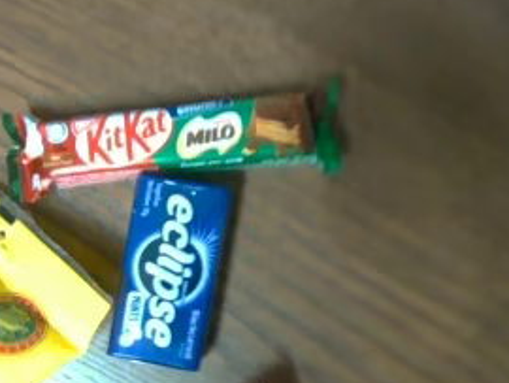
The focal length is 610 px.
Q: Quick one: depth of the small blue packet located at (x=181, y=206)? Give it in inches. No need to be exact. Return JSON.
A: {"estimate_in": 10}
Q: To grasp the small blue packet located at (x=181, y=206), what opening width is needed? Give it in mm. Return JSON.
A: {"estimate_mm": 40}
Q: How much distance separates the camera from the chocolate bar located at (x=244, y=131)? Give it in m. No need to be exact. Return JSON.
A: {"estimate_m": 0.25}
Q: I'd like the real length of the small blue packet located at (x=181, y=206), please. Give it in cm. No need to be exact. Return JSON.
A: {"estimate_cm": 8}
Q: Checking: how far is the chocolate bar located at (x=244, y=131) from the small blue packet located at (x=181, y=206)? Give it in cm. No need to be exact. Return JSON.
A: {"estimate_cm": 4}
